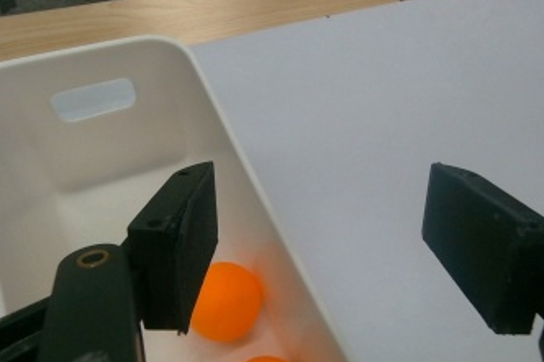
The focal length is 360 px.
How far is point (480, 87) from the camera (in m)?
0.343
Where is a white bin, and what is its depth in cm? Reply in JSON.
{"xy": [86, 120], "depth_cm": 19.4}
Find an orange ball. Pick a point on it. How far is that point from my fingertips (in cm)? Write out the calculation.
Where the fingertips would meet: pixel (315, 207), depth ≈ 11.4 cm
Orange ball: pixel (228, 303), depth ≈ 18.5 cm
Ahead = object depth - fingertip depth = 18.5 - 11.4 = 7.1 cm
Right of the fingertips ≈ -3.9 cm
Down from the fingertips ≈ 5.5 cm
Total distance = sqrt(ahead^2 + right^2 + down^2) = sqrt(7.1^2 + (-3.9)^2 + 5.5^2) = 9.8 cm
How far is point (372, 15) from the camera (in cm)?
36.9
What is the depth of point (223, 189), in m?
0.197
